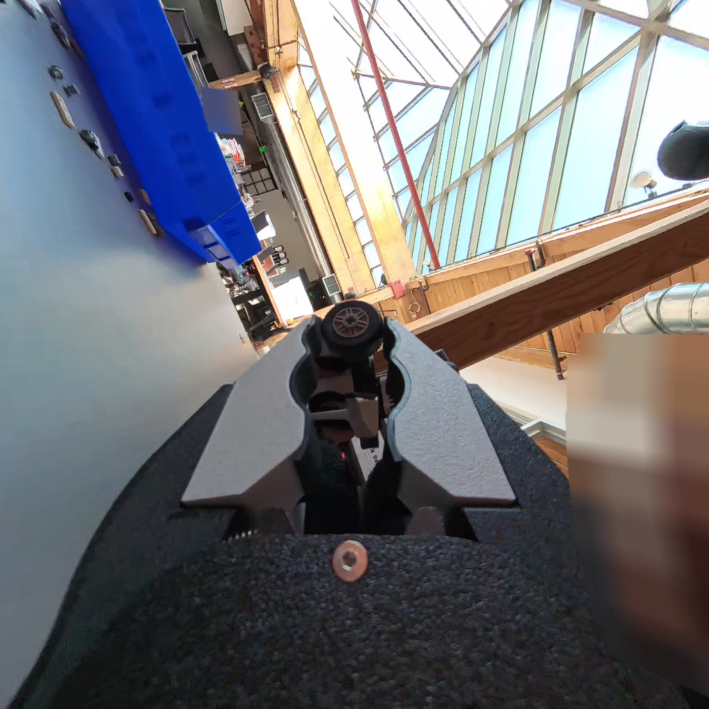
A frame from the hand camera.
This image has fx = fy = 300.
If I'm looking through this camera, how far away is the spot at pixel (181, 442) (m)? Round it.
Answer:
0.08m.
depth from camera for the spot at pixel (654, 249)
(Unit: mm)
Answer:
1021mm.
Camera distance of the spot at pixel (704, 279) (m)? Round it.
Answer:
2.01m.
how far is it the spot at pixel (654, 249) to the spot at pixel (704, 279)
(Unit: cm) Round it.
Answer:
167cm.
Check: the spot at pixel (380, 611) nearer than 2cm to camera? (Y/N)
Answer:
N.
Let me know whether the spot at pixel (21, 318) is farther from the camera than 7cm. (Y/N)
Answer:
Y.
